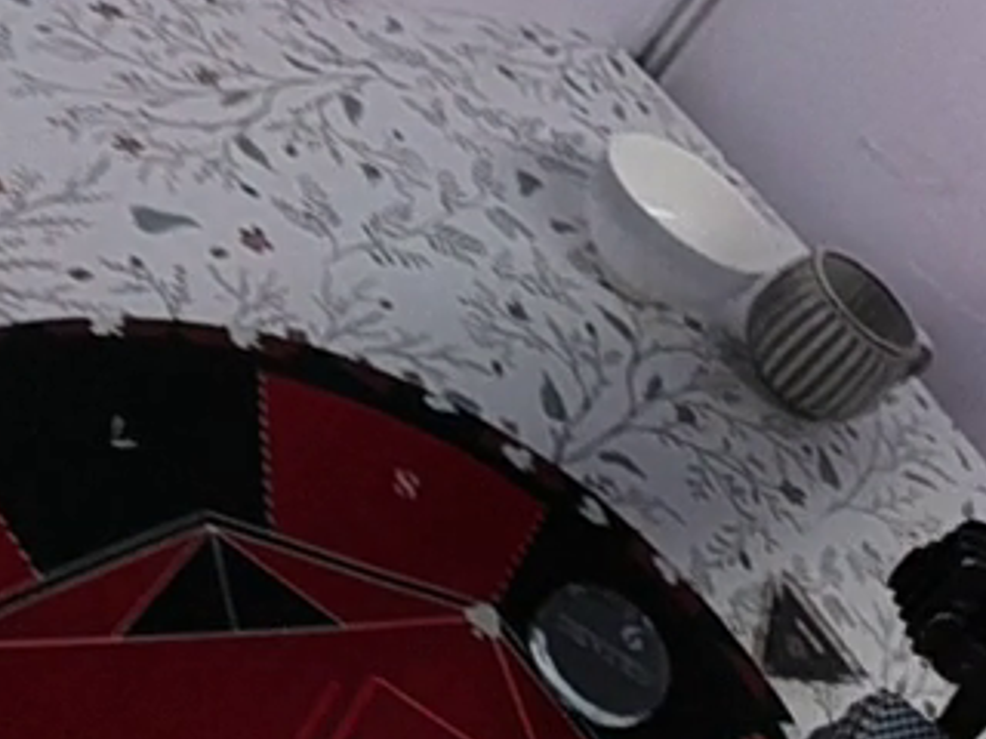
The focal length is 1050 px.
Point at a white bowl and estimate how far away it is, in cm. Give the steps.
Pixel: (670, 250)
Edge pixels: (598, 168), (738, 293)
Size in pixels = √((738 − 598)² + (293 − 168)²) = 188 px
Real size ≈ 10.4 cm
Distance from the camera = focal length × real size ÷ size in pixels = 1050 × 10.4 ÷ 188 = 58.1 cm
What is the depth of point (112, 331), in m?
0.365
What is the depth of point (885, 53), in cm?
80.1
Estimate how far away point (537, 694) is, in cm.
38.6
